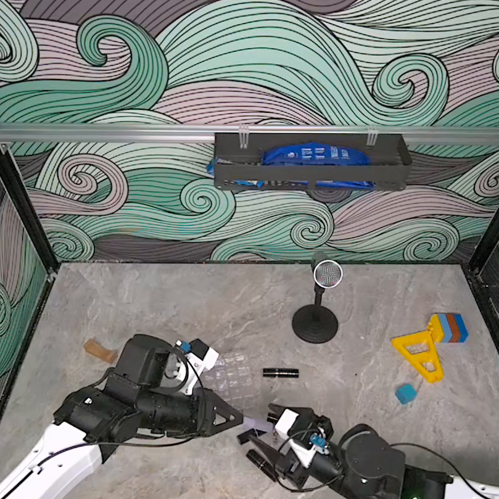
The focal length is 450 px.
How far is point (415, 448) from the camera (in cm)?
59.2
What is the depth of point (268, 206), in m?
1.148
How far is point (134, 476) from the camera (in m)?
0.862
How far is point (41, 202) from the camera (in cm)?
113.1
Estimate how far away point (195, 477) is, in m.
0.863
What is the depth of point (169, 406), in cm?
63.1
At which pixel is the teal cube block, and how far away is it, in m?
(406, 394), 0.972 m
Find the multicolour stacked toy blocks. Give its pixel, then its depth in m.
(453, 328), 1.070 m
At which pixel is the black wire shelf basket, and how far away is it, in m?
(248, 161), 0.959 m
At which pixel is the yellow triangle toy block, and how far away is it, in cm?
(420, 348), 106.5 cm
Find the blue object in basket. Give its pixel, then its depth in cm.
(295, 155), 94.5 cm
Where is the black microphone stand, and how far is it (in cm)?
(315, 323), 109.2 cm
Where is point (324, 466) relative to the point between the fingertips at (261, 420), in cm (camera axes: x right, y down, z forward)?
8.5, 3.9, -8.4
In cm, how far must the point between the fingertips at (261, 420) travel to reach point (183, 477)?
26.5
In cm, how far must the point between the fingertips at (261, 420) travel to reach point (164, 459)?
29.5
